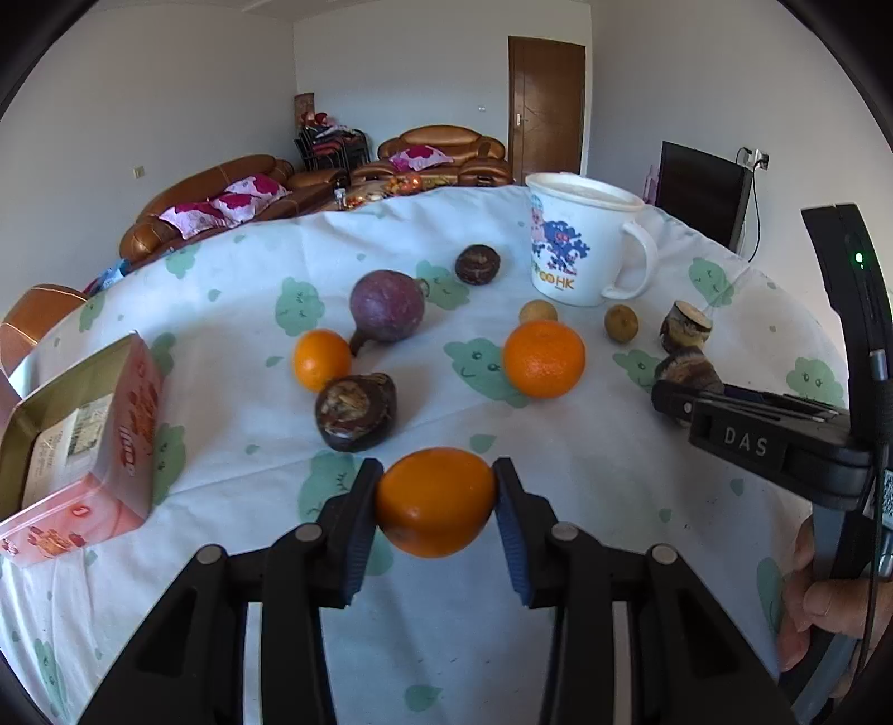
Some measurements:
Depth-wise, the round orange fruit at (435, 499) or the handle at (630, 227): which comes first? The round orange fruit.
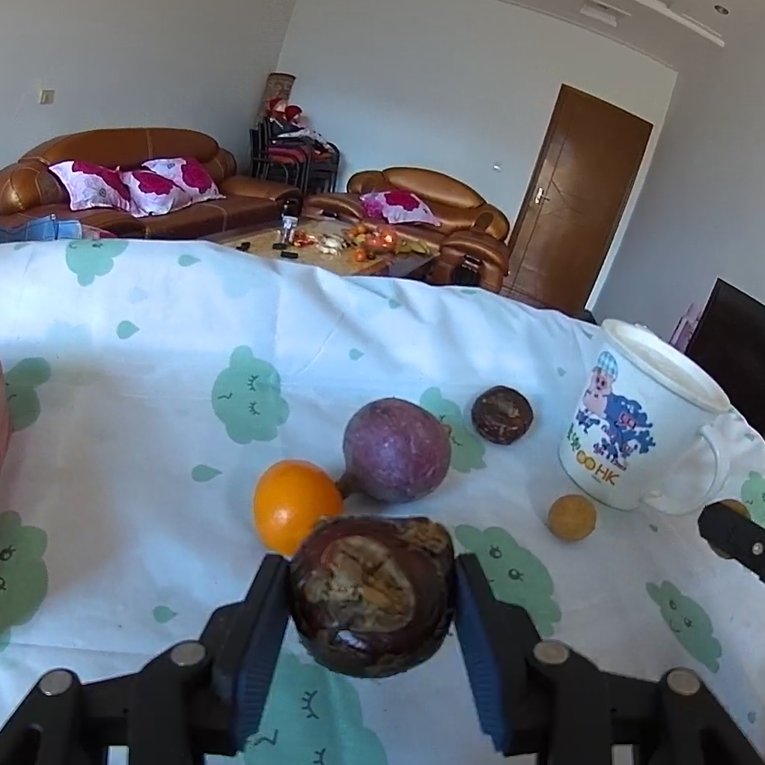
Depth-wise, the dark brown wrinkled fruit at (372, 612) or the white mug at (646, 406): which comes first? The dark brown wrinkled fruit.
